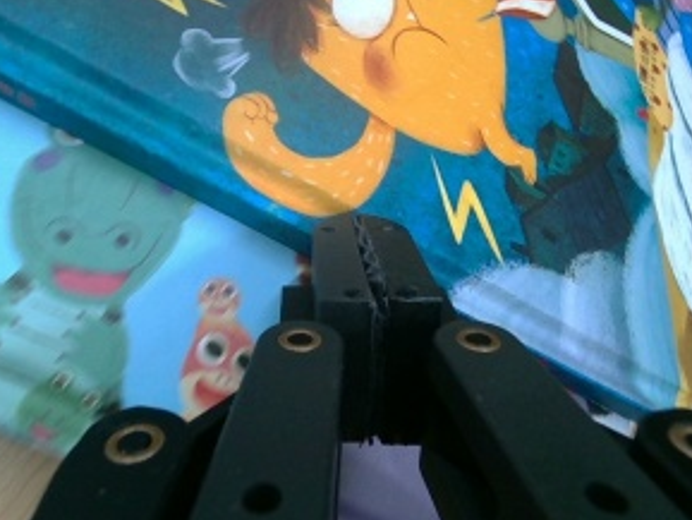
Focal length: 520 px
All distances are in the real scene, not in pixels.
**Question:** Straight-line distance, the spot at (520, 250) to the spot at (156, 13)?
**Answer:** 97 millimeters.

**Question:** Which has more distance from the camera: the spot at (520, 250) or the spot at (108, 61)?
**Answer:** The spot at (520, 250).

**Question:** Find the distance between the spot at (494, 248) and the camera.
**Answer:** 126 millimeters.

**Question:** Is the spot at (156, 13) farther from the camera than the spot at (527, 451), or is it the other way around?
**Answer:** The spot at (156, 13).

